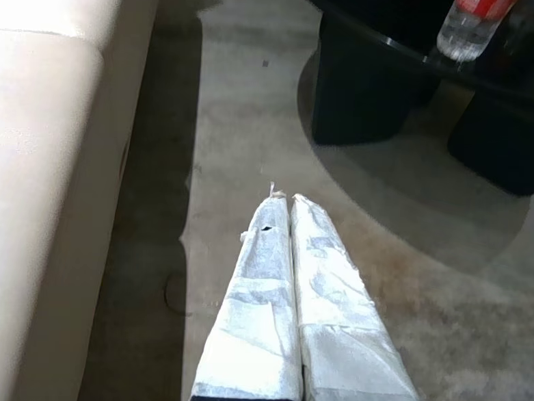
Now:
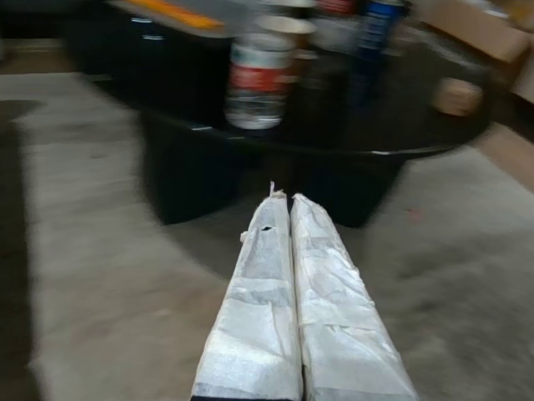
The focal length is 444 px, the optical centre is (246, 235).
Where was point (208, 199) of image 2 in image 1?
[366, 128]
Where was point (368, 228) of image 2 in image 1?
[533, 200]
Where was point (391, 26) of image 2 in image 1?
out of view
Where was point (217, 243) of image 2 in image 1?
[363, 174]
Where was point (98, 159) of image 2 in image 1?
[265, 67]
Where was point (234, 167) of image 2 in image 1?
[402, 101]
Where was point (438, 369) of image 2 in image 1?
out of view
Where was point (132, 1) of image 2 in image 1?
out of view
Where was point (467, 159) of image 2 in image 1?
out of view
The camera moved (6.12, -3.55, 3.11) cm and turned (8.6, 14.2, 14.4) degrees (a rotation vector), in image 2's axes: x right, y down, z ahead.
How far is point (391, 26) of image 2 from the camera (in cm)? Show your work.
In image 1: out of view, so can't triangulate
Depth by eye ≈ 87.9 cm
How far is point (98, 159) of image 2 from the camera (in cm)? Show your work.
In image 1: (265, 67)
Lens distortion: small
With the camera's turn undone = (265, 67) rotated by (-8.6, -14.2, -14.4) degrees = (122, 150)
Disparity in x = 122 - 98 = 24 px
Pixels from centre = 122 - 246 = -124 px
Depth = (focal length × move right - pixels from centre × move ahead) / disparity = (444 × 6.12 - (-124) × 3.11) / 24 = (2717.28 - (-385.64)) / 24 = 3102.92 / 24 = 129.3 cm
